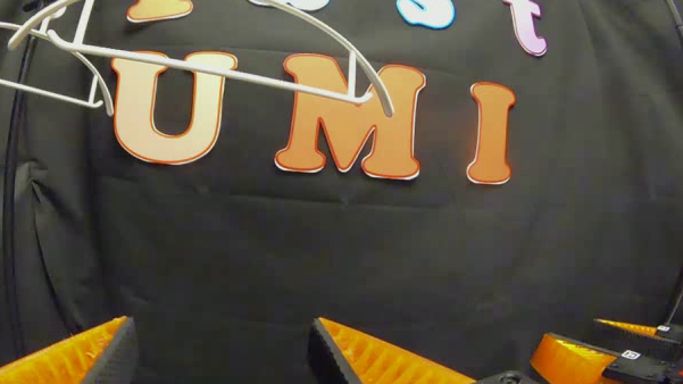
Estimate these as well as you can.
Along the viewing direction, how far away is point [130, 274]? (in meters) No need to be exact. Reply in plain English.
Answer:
The camera sees point [130, 274] at a depth of 0.81 meters.
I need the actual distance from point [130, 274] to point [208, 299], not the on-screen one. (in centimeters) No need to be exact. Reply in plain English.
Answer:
Taking depth into account, point [130, 274] and point [208, 299] are 22 centimeters apart.
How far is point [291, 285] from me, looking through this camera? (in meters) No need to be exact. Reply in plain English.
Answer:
Point [291, 285] sits 0.85 meters from the camera.
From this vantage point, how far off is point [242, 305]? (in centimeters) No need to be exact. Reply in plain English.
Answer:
Seen from the camera, point [242, 305] lies at a depth of 84 centimeters.
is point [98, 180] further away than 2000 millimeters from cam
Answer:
no
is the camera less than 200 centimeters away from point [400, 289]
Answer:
yes
